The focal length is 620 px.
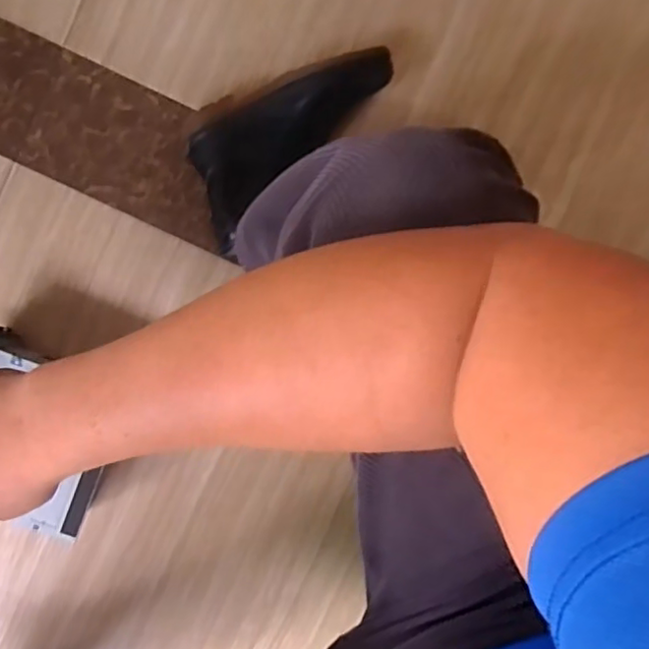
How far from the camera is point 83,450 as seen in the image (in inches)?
10.83

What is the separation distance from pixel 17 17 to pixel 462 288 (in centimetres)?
74.8

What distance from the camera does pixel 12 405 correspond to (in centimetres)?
27.8

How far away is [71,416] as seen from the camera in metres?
0.270

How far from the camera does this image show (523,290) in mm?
234

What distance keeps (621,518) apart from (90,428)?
20.7 cm

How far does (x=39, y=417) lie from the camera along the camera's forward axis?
0.892ft

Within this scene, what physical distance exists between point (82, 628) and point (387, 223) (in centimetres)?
69.8

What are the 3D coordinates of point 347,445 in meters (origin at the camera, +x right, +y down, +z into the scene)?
(0.008, 0.052, 0.262)

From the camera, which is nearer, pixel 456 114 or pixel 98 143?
pixel 98 143

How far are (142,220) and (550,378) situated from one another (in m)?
0.651

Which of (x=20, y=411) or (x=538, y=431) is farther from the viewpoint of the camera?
(x=20, y=411)

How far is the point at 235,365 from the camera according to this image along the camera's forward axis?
0.865 feet

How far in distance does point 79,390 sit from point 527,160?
70.4 cm

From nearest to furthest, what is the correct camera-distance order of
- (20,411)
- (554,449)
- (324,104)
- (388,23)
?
(554,449) → (20,411) → (324,104) → (388,23)

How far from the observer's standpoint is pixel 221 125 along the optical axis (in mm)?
715

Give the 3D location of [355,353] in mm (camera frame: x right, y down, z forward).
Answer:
(10, 13, 249)

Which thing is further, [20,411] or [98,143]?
[98,143]

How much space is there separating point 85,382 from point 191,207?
0.529 meters

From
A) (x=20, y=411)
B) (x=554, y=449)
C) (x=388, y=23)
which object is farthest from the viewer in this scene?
(x=388, y=23)

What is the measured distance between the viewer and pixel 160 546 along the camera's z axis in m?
0.765

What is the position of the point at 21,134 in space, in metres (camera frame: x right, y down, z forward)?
(-0.379, -0.236, 0.737)

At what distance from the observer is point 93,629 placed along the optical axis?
0.737 meters
